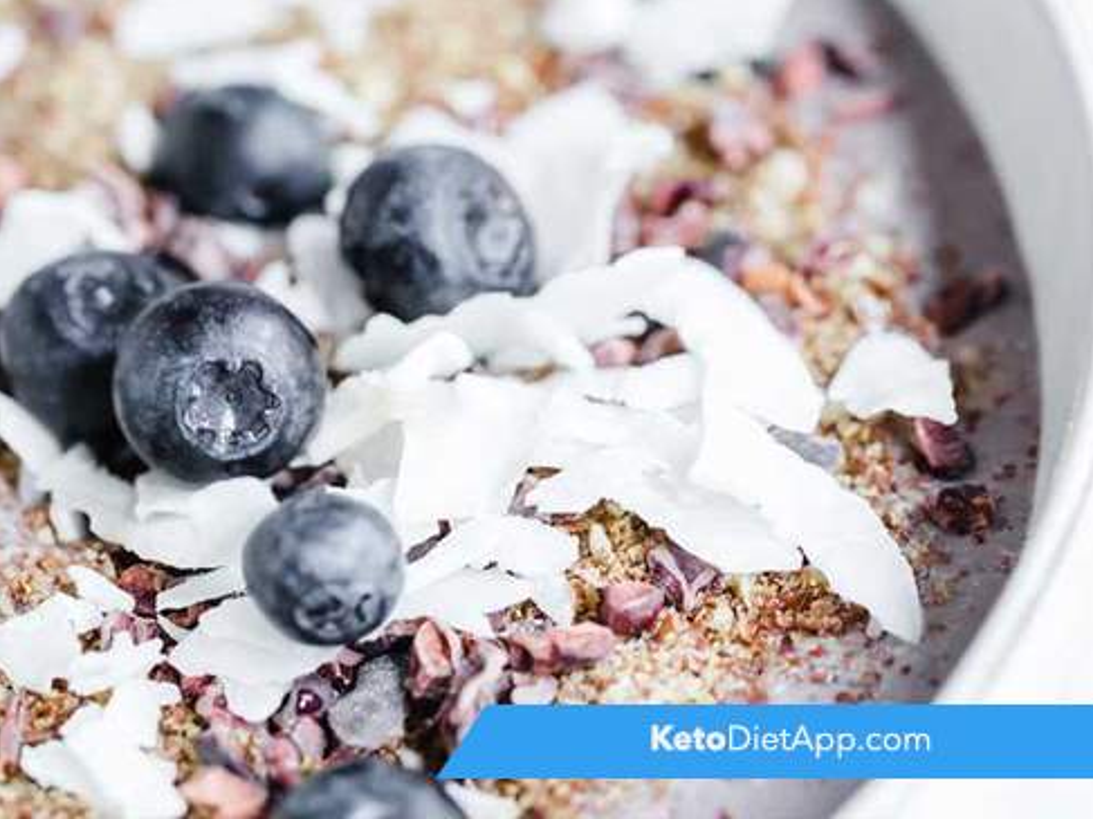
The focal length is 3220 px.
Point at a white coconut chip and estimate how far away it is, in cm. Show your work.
Pixel: (649, 483)
Endpoints: (542, 422), (797, 564)
Size in the image = √((797 − 542)² + (564 − 422)²) = 292 px
Real size ≈ 1.9 cm
Distance from the camera = focal length × real size ÷ size in the image = 3220 × 1.9 ÷ 292 = 21.0 cm
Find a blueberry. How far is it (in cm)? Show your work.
Pixel: (218, 382)
Endpoints: (115, 382), (324, 384)
Size in the image = √((324 − 115)² + (384 − 382)²) = 209 px
Real size ≈ 1.4 cm
Distance from the camera = focal length × real size ÷ size in the image = 3220 × 1.4 ÷ 209 = 21.6 cm
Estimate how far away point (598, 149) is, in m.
0.241
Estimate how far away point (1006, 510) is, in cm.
21.7
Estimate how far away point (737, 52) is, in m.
0.256
